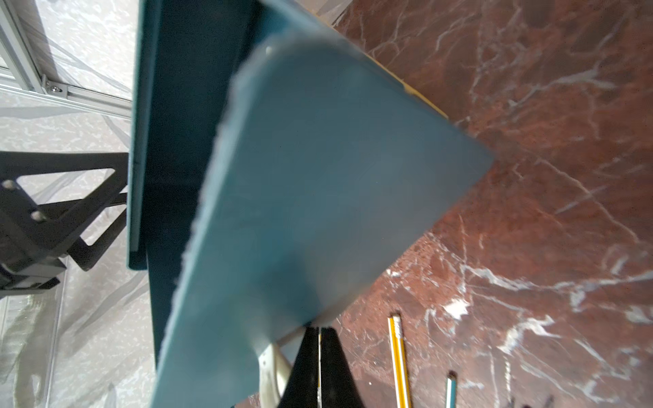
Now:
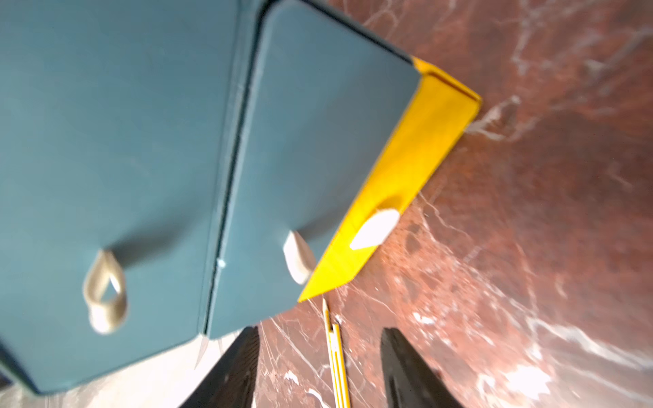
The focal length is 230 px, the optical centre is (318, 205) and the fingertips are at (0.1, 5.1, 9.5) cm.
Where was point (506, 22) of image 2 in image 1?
[468, 67]
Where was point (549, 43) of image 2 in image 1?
[490, 85]
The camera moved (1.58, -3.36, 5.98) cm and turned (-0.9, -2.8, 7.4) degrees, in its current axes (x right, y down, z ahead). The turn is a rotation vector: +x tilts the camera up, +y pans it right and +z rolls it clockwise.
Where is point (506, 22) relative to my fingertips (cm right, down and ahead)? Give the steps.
In image 1: (468, 67)
Lens distortion: small
Corrected for the turn = (468, 67) rotated by (0.9, 2.8, -7.4) degrees = (466, 38)
Parallax in x = 466 - 506 = -40 px
Pixels from centre = 466 - 318 = 148 px
Depth = (focal length * move right - pixels from centre * move ahead) / parallax = (230 * 1.58 - 148 * 5.98) / (-40) = (363.4 - 885.04) / (-40) = -521.64 / (-40) = 13.0 cm
Right of the camera ~ 10.7 cm
Down from the camera ~ -9.6 cm
From the fingertips = (right, down, depth) - fingertips = (10.7, -9.6, 13.0) - (0.1, 5.1, 9.5) = (10.6, -14.7, 3.5) cm
Would closing now pinch that exact spot? no
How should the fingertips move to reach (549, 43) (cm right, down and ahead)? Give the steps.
In image 1: (490, 85)
Lens distortion: small
Corrected for the turn = (490, 85) rotated by (0.9, 2.8, -7.4) degrees = (492, 53)
Parallax in x = 492 - 549 = -57 px
Pixels from centre = 492 - 318 = 174 px
Depth = (focal length * move right - pixels from centre * move ahead) / parallax = (230 * 1.58 - 174 * 5.98) / (-57) = (363.4 - 1040.52) / (-57) = -677.12 / (-57) = 11.9 cm
Right of the camera ~ 12.0 cm
Down from the camera ~ -7.8 cm
From the fingertips = (right, down, depth) - fingertips = (12.0, -7.8, 11.9) - (0.1, 5.1, 9.5) = (11.9, -12.9, 2.4) cm
Would closing now pinch that exact spot? no
